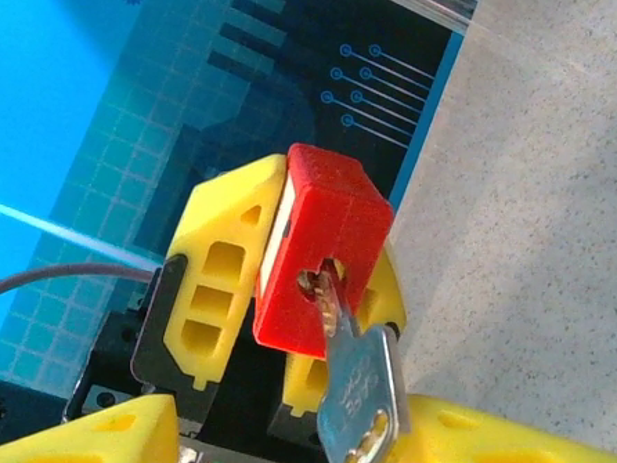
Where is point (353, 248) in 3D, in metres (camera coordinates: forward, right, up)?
(0.115, 0.009, -0.003)

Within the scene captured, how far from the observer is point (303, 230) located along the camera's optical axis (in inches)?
4.47

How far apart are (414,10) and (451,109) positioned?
20.9 cm

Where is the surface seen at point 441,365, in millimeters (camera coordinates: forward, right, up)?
(454, 109, -110)

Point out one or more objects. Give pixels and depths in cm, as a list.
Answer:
- key [361, 397]: 8.1 cm
- padlock [318, 246]: 11.5 cm

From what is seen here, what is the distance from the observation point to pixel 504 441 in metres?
0.074

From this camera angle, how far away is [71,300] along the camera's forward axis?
67.8cm

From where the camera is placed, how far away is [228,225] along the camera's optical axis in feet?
0.468

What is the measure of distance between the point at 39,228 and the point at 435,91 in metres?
0.573

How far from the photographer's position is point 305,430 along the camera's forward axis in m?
0.162

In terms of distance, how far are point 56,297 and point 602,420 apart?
0.611 m

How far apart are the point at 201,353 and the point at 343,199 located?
6.7cm

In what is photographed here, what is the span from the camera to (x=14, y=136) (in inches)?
26.25

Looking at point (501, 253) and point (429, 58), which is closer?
point (501, 253)

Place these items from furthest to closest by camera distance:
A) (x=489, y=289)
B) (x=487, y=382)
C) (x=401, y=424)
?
(x=489, y=289)
(x=487, y=382)
(x=401, y=424)

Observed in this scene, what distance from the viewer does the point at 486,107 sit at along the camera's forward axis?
572mm

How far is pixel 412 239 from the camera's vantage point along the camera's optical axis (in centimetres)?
61.4

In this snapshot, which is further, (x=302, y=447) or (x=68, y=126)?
(x=68, y=126)
